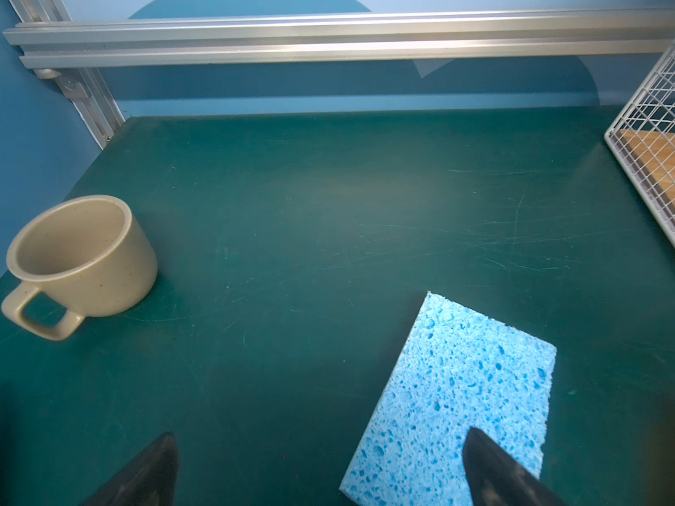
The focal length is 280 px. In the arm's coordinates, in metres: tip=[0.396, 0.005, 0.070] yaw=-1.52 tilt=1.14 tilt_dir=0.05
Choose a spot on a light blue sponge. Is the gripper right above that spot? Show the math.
Light blue sponge: at (473, 371)
Going straight down, the gripper lands at: (323, 456)
Error right in the image ≈ 0.082 m
Error up in the image ≈ 0.034 m
Image right, in the arm's axes = (cos(yaw), sin(yaw)) = (cos(-1.52), sin(-1.52)) = (0.051, -0.999)
Image up, in the arm's axes = (-sin(yaw), cos(yaw)) = (0.999, 0.051)
Move = error right × image right + error up × image up = 0.082 × (0.051, -0.999) + 0.034 × (0.999, 0.051) = (0.038, -0.080) m
New position = tip + move = (0.396, 0.005) + (0.038, -0.080) = (0.434, -0.075) m
Distance to move = √(0.038² + (-0.080)²) = 0.089 m
Lined up (within 0.02 m)? 0.089 ≥ 0.02, so no
